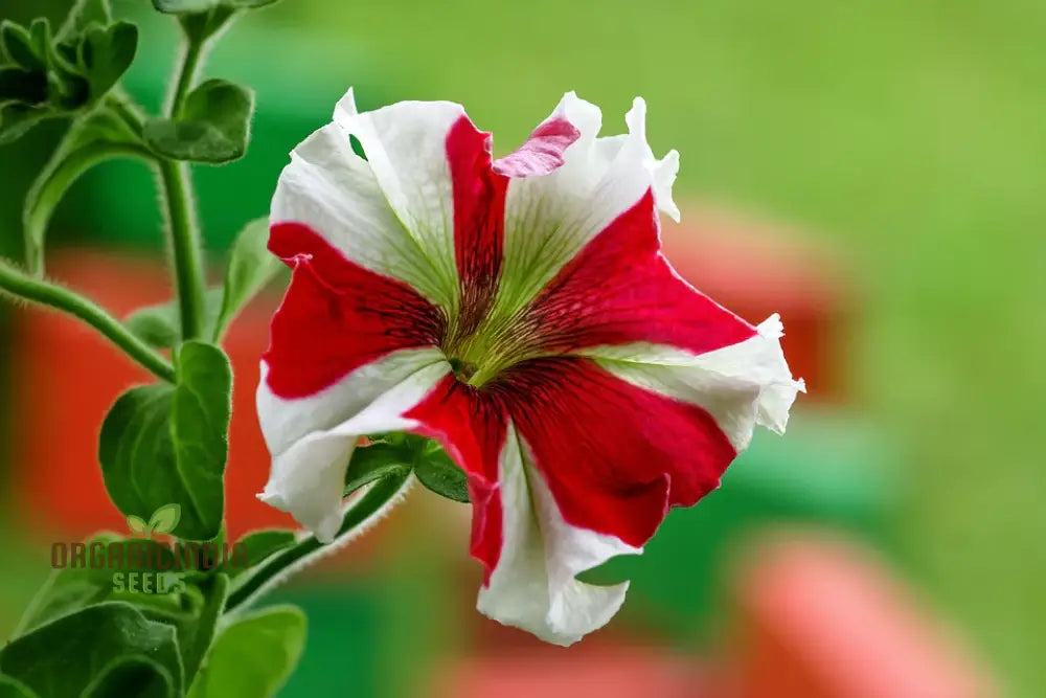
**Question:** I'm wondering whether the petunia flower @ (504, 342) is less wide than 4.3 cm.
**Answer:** no

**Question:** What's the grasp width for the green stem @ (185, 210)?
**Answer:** 0.4 cm

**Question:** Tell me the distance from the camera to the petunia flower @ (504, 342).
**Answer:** 27.1 cm

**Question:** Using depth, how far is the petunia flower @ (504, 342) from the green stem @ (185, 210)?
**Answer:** 6.6 cm

